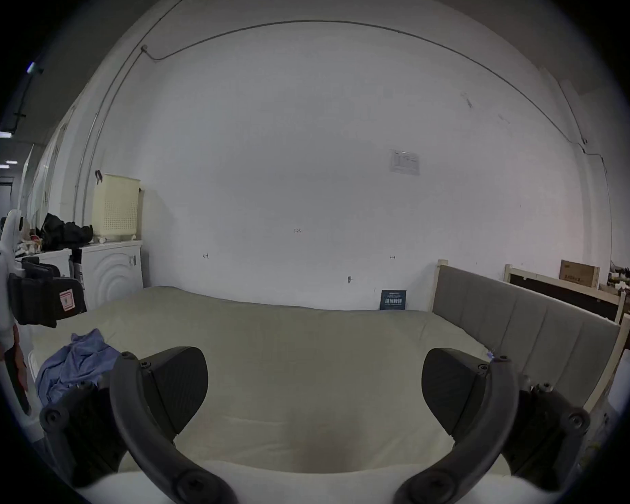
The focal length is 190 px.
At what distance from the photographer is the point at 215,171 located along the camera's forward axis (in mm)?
1154

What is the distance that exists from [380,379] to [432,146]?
145.7 cm

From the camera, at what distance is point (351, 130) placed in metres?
1.106

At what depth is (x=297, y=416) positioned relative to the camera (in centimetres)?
36.3

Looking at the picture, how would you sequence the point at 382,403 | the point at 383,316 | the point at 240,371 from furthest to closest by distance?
1. the point at 383,316
2. the point at 240,371
3. the point at 382,403

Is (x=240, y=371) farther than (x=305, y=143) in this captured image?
No

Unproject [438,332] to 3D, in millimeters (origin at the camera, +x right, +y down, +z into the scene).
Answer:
(608, 392, 774)

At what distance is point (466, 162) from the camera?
3.563ft

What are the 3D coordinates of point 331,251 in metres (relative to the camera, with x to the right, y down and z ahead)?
(0.098, -0.002, 1.179)

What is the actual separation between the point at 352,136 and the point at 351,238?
677 millimetres

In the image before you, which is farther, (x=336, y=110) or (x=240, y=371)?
(x=336, y=110)

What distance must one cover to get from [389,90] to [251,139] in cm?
109.2

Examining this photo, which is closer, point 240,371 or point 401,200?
point 240,371

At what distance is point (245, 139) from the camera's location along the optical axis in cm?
112.6

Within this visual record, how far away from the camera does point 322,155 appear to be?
3.704ft

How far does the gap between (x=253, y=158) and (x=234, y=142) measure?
0.677 ft

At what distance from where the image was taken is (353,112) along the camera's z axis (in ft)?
3.579

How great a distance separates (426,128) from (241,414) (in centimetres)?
179.8

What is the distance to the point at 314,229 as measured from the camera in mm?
1171

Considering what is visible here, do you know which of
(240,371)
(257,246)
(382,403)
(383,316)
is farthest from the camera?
(257,246)

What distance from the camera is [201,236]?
3.934 ft

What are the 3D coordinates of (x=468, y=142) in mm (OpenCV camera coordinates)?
(1227, -888, 1065)

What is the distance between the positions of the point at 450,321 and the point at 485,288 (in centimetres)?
30.3
